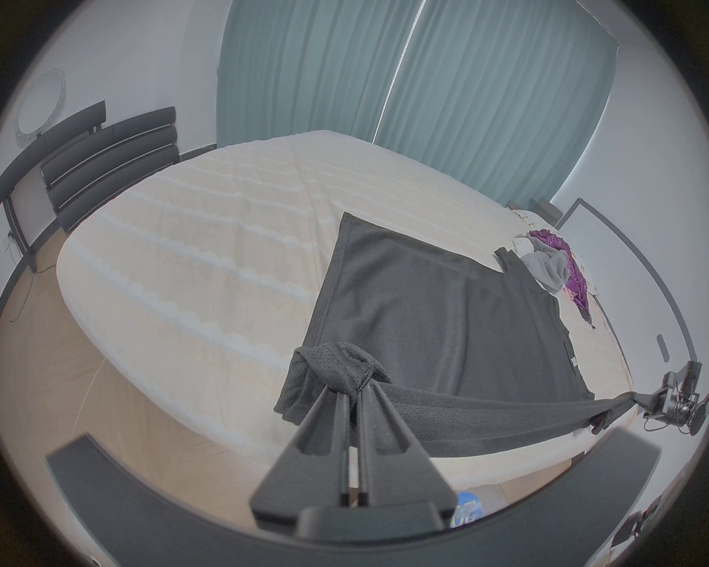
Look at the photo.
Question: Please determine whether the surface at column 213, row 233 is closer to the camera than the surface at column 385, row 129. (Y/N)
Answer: Y.

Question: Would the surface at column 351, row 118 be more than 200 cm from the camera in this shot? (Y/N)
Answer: N.

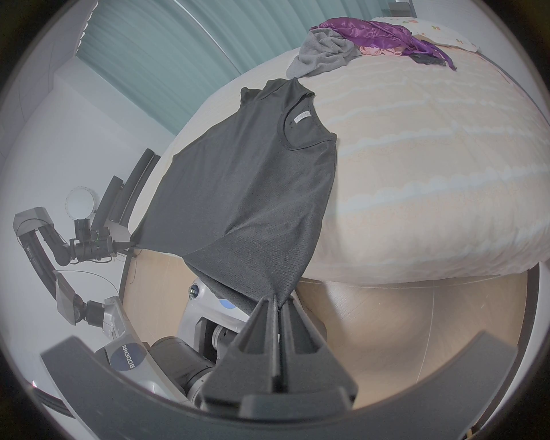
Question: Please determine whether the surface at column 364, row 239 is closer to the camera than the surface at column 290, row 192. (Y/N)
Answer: Y.

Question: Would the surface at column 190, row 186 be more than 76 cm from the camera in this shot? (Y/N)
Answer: N.

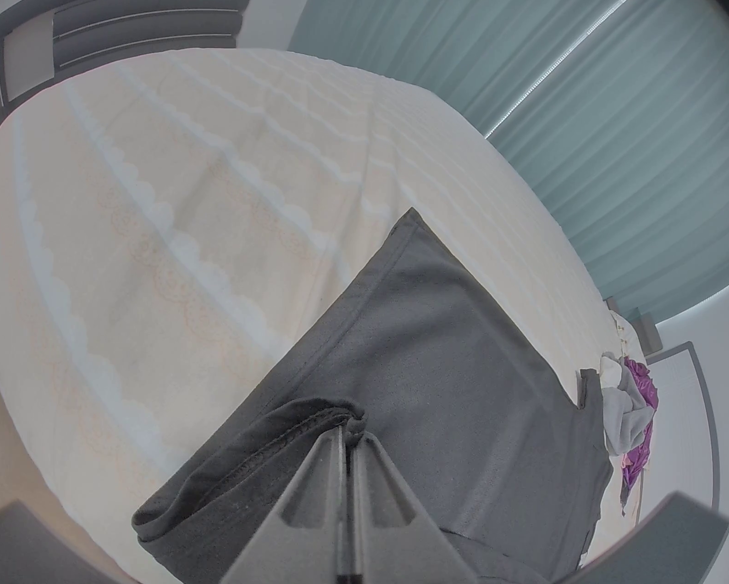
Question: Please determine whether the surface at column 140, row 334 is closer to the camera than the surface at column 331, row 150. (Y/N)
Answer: Y.

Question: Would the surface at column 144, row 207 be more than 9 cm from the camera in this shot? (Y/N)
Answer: Y.

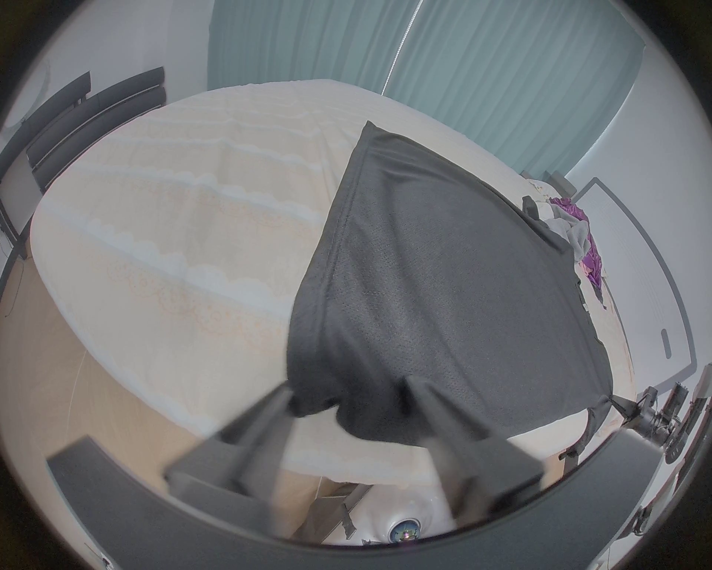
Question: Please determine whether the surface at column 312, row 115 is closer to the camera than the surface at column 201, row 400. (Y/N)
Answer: N.

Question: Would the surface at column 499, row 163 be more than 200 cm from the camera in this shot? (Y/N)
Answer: N.

